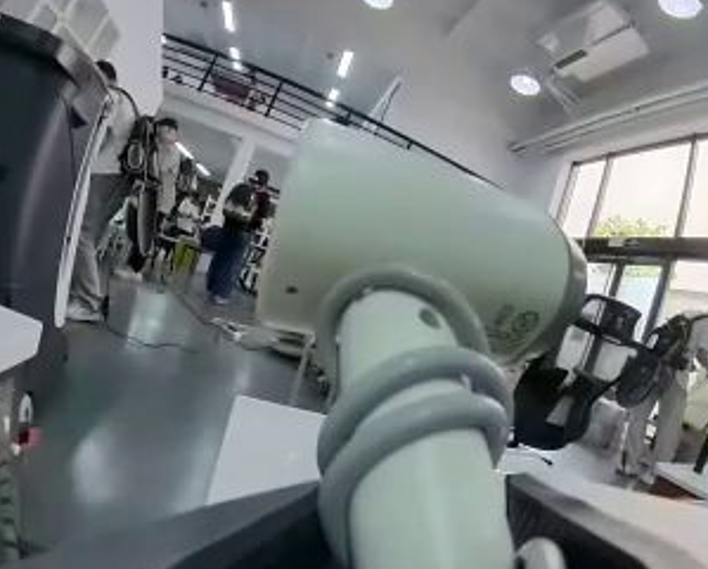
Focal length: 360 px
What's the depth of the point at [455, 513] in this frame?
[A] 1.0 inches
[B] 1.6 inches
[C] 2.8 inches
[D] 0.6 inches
C
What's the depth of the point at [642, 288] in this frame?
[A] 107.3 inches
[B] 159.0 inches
B
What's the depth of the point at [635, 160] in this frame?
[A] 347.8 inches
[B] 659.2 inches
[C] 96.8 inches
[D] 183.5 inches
D
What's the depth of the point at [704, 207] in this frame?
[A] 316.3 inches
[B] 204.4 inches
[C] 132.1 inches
C
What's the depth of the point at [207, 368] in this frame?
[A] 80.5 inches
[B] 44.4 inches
A
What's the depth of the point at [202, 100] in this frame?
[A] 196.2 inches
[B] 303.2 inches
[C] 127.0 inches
A
